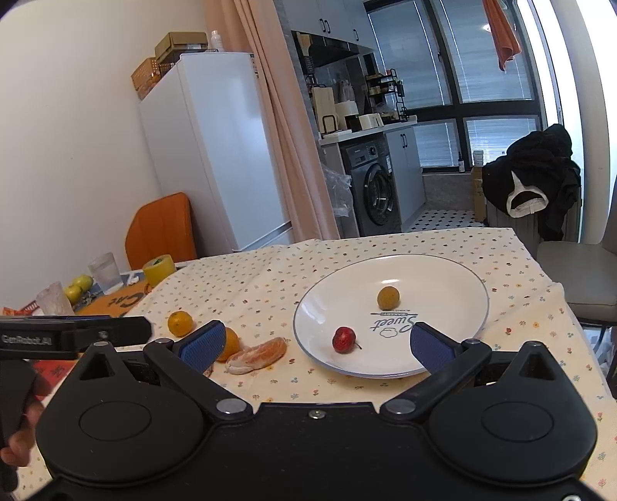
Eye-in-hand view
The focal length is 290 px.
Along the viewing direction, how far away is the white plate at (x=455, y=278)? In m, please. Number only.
0.309
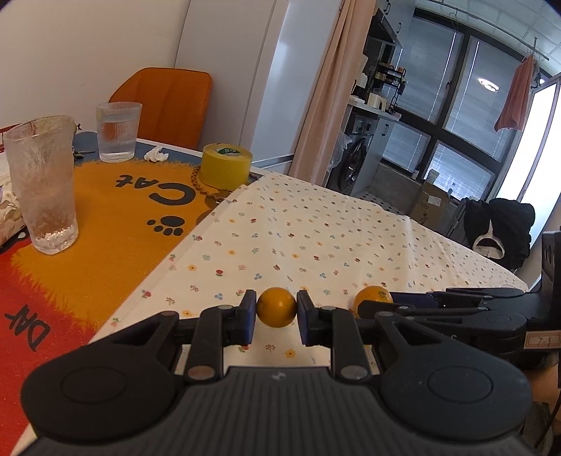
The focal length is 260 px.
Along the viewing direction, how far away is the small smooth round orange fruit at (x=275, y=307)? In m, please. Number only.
0.132
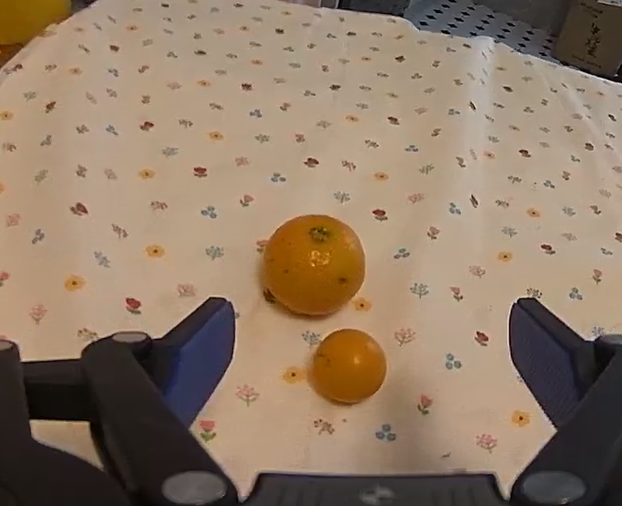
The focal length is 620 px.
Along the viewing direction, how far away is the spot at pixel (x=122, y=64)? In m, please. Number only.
0.342
